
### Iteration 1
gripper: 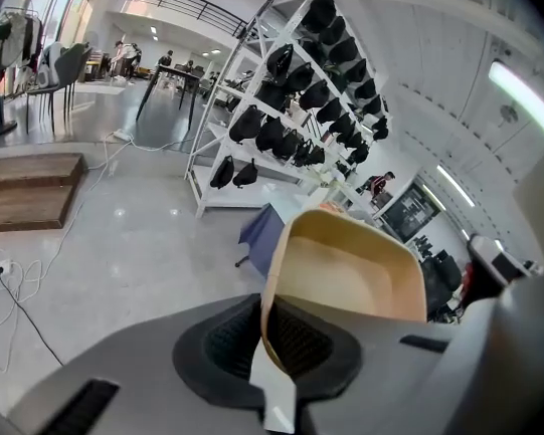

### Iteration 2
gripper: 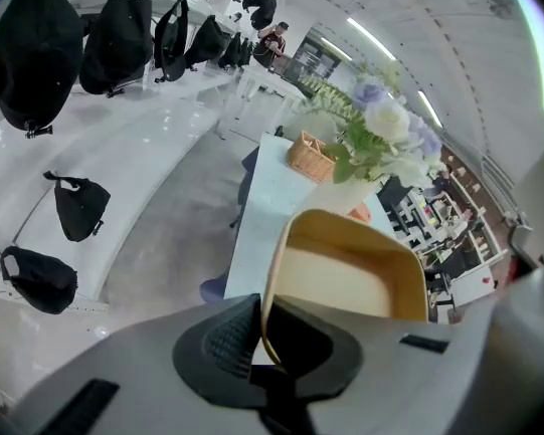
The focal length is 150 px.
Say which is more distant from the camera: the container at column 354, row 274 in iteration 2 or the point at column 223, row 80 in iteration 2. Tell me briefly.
The farther one is the point at column 223, row 80 in iteration 2.
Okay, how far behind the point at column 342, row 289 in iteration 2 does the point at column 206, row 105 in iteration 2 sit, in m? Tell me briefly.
By about 1.43m.
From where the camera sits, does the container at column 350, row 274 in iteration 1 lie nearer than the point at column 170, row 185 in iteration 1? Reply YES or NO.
YES
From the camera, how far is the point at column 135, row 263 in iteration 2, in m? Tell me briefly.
0.60m from the camera.
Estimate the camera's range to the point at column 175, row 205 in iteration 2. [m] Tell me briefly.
Roughly 0.88m.
